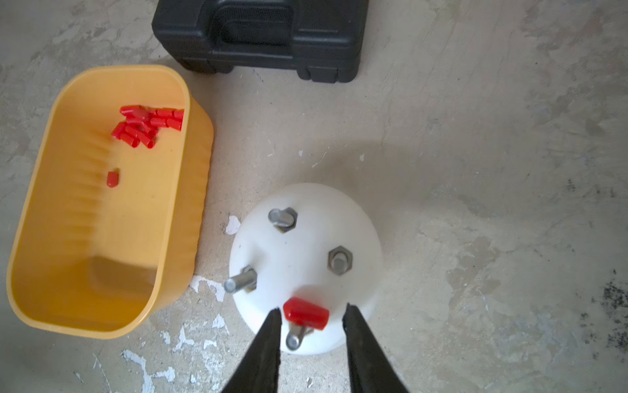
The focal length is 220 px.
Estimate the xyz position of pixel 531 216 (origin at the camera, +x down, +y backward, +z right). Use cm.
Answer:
(1.9, -21.9, 21.8)

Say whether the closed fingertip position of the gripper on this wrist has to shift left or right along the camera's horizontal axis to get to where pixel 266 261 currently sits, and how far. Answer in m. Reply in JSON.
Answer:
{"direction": "left", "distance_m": 0.027}

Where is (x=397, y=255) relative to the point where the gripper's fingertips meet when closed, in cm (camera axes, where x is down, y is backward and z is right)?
(0.7, -13.4, 8.7)

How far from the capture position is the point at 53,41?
34.4cm

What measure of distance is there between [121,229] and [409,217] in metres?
0.342

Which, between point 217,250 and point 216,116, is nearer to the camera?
point 217,250

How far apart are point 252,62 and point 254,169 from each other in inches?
4.49

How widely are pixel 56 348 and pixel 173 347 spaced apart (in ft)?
0.494

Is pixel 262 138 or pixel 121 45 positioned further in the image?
pixel 121 45

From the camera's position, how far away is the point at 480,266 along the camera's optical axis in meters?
0.218

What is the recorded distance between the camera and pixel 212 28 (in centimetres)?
23.7

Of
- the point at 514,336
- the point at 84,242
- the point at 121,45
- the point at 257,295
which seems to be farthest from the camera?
the point at 121,45

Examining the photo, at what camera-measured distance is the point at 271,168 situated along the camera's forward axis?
0.262 metres

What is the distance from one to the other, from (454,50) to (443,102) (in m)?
0.065

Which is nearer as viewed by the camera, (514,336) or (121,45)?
(514,336)

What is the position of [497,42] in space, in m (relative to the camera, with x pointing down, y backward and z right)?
(-0.165, -0.254, 0.214)

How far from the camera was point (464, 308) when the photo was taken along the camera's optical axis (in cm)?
21.4

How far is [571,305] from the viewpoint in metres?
0.203

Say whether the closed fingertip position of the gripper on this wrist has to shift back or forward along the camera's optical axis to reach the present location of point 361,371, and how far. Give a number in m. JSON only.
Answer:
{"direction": "back", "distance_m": 0.028}

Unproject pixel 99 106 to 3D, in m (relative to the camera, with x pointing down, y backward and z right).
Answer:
(-0.100, -0.265, -0.257)

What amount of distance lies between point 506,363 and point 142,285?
38.3cm

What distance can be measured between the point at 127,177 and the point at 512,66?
477 millimetres

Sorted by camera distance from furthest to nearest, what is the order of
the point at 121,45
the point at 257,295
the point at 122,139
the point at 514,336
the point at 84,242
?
the point at 121,45, the point at 122,139, the point at 84,242, the point at 514,336, the point at 257,295

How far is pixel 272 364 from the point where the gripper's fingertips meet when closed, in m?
0.025

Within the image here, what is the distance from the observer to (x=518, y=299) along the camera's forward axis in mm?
209

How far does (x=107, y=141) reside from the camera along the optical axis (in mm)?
281

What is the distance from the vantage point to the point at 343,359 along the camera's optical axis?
0.220m
